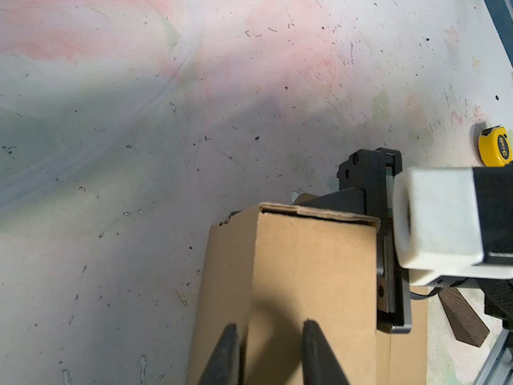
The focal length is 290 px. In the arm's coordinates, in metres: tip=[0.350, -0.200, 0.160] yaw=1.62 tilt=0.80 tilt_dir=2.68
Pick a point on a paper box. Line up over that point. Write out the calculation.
Paper box: pixel (313, 279)
Spot straight below the gripper: (265, 335)
Offset right in the picture ~ 0.020 m
Offset up in the picture ~ 0.015 m
Picture right, in the arm's axes = (cos(yaw), sin(yaw)) = (cos(1.62), sin(1.62)) = (-0.049, 0.999)
Picture up, in the arm's axes = (-sin(yaw), cos(yaw)) = (-0.999, -0.049)
Move = offset right * picture right + offset up * picture up = 0.020 * (-0.049, 0.999) + 0.015 * (-0.999, -0.049) = (-0.016, 0.019) m
Goal = tip + move = (0.350, -0.200) + (-0.016, 0.019) = (0.334, -0.181) m
Distance to move = sqrt((-0.016)**2 + 0.019**2) = 0.025 m
Already lined up (within 0.02 m)? 0.025 >= 0.02, so no
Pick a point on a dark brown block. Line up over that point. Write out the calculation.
Dark brown block: pixel (463, 317)
Spot straight below the gripper: (265, 335)
Offset right in the picture ~ 0.332 m
Offset up in the picture ~ -0.061 m (as if seen from straight overhead; perspective puts the point's pixel above the landing spot)
Picture right, in the arm's axes = (cos(yaw), sin(yaw)) = (cos(1.62), sin(1.62)) = (-0.049, 0.999)
Picture up, in the arm's axes = (-sin(yaw), cos(yaw)) = (-0.999, -0.049)
Move = offset right * picture right + offset up * picture up = 0.332 * (-0.049, 0.999) + (-0.061) * (-0.999, -0.049) = (0.045, 0.335) m
Goal = tip + move = (0.350, -0.200) + (0.045, 0.335) = (0.395, 0.135) m
Distance to move = sqrt(0.045**2 + 0.335**2) = 0.338 m
Already lined up (within 0.02 m)? 0.338 >= 0.02, so no
